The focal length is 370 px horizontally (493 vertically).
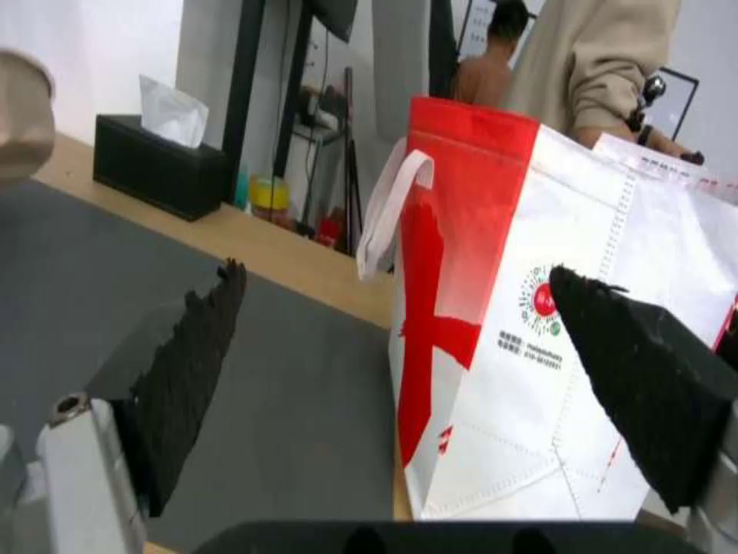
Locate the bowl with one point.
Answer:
(24, 115)

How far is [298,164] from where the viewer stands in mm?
2251

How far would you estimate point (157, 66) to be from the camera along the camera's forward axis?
0.817m

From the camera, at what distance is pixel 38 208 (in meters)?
0.571

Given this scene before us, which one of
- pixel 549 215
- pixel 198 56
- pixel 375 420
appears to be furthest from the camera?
pixel 198 56

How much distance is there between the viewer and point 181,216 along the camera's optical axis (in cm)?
72.3

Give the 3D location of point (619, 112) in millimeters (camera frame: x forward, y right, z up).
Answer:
(860, 592, 288)

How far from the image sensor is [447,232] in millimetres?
329

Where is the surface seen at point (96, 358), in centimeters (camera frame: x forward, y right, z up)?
(39.9, -28.7, -6.5)

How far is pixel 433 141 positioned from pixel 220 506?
309 mm

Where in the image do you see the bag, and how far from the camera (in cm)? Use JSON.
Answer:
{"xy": [500, 308], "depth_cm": 30.6}

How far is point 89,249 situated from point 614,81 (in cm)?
107.2

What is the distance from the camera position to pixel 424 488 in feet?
1.183

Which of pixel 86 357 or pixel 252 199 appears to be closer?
pixel 86 357

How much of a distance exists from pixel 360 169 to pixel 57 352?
2981 millimetres

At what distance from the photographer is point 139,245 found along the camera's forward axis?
596 mm

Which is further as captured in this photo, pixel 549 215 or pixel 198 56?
pixel 198 56

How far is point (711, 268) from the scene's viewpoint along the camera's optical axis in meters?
0.292

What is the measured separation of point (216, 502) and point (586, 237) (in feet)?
1.159
